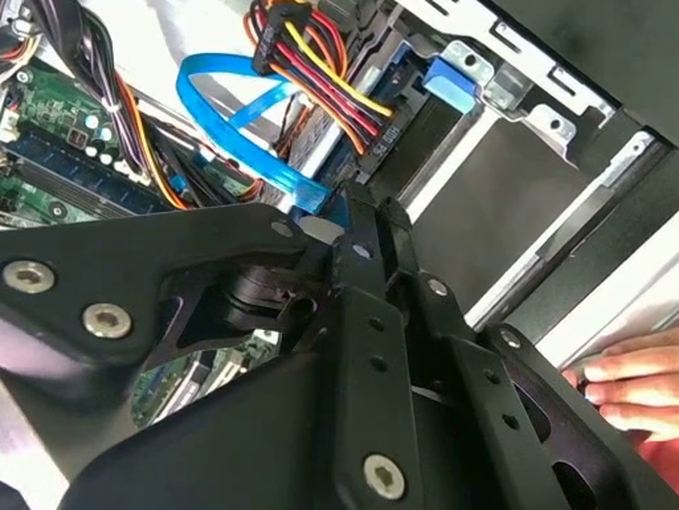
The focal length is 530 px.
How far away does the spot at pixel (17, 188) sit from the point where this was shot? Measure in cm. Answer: 33.0 cm
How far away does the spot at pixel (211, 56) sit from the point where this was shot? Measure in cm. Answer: 19.1 cm
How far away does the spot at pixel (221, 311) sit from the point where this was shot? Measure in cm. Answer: 11.4 cm
